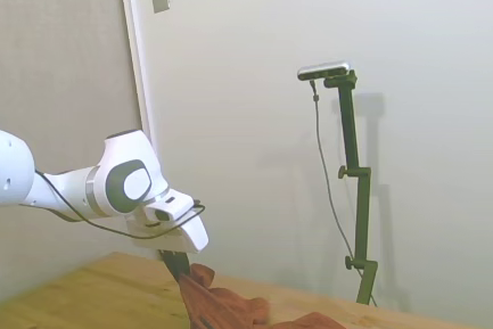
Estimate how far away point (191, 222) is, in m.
0.839
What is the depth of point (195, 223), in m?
0.843
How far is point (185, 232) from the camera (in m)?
0.836
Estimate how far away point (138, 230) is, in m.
0.954
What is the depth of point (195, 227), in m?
0.841
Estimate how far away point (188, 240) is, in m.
0.851
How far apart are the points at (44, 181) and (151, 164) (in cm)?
19.2
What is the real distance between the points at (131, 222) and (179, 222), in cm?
15.9
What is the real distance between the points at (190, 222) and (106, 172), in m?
0.185
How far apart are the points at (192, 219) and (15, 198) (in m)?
0.340
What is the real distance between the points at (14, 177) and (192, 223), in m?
0.356
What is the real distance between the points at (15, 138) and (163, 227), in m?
0.368
